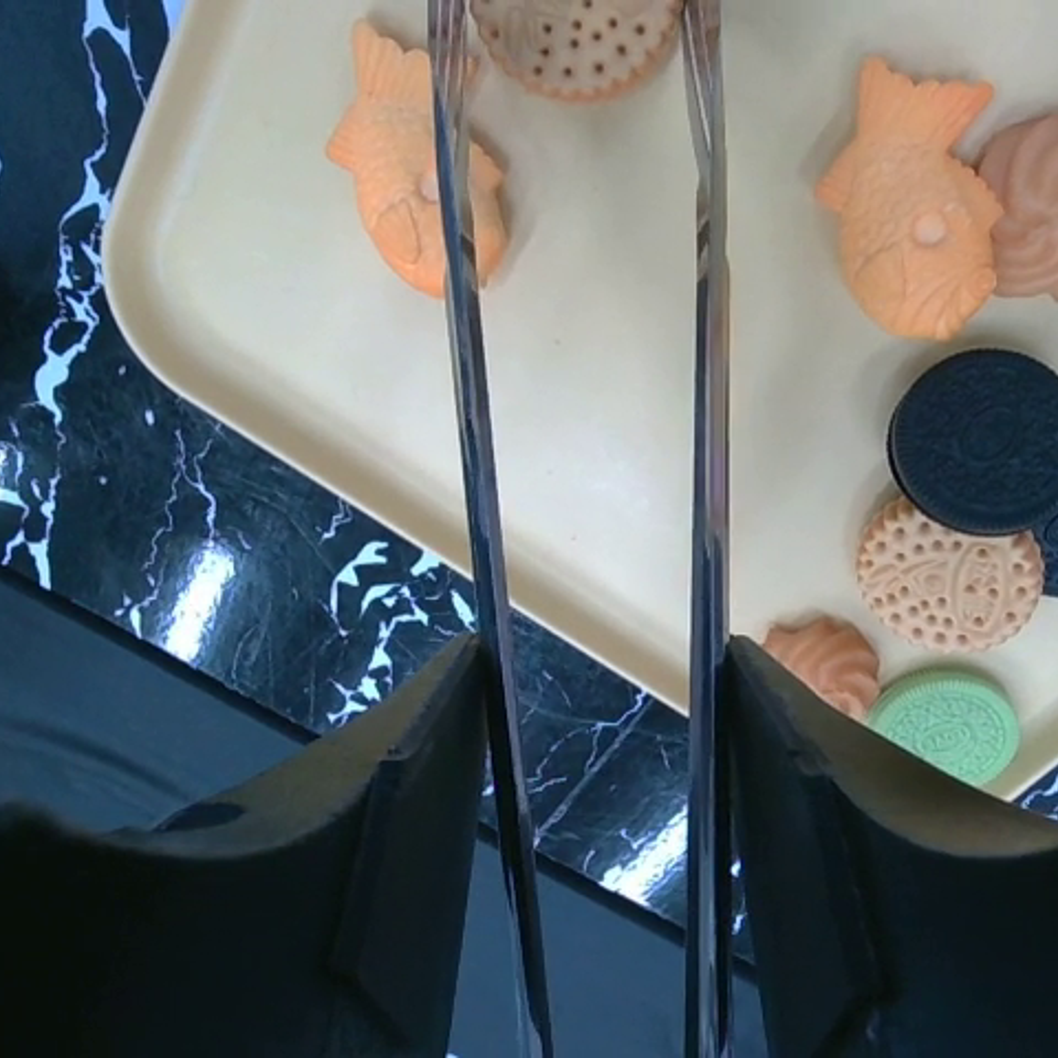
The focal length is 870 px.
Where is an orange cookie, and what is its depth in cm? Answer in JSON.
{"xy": [948, 589], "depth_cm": 23.1}
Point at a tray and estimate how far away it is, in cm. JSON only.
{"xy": [254, 296], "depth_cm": 23.5}
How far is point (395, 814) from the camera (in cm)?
8.4
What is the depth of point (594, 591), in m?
0.265
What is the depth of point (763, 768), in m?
0.106
